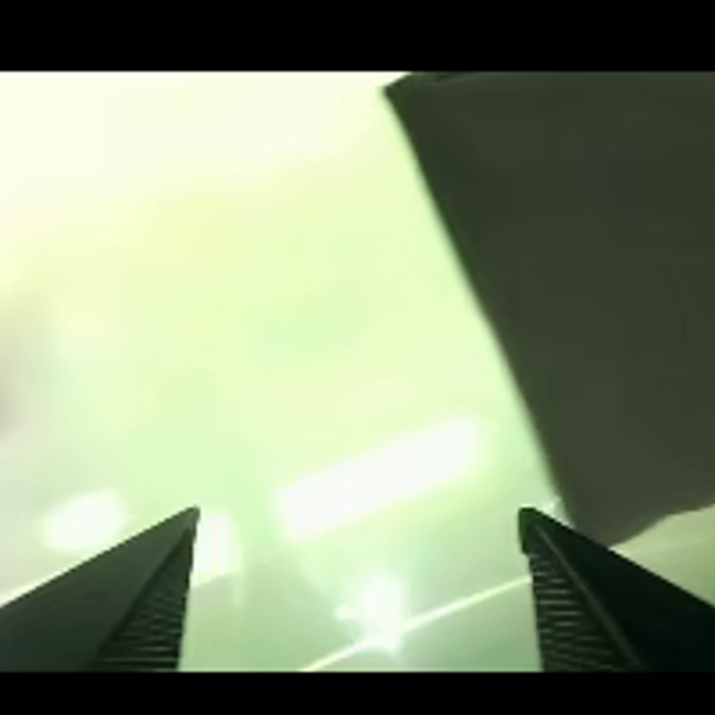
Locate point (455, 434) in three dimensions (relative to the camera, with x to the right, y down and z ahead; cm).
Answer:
(3.3, 2.6, 29.3)

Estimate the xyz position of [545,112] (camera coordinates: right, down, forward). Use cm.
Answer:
(5.8, -7.6, 27.0)

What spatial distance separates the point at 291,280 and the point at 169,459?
0.231ft

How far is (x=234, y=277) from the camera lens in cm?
26.7

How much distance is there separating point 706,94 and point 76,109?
0.20 metres

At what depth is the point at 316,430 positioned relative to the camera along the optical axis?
0.932 ft

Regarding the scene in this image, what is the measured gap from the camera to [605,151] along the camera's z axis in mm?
279

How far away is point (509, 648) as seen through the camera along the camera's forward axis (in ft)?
1.04

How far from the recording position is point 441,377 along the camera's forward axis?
28.5 centimetres

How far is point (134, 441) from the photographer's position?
0.898ft

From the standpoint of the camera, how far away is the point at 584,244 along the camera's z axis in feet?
0.94

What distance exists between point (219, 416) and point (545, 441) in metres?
0.11

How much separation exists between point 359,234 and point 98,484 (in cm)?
11.6

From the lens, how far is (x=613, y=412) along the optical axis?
302 millimetres

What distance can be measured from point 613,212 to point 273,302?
0.376 ft

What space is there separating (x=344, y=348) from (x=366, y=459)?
0.04 meters

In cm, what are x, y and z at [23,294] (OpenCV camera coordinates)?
(-10.1, -1.9, 25.8)

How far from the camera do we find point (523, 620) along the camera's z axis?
0.31 m
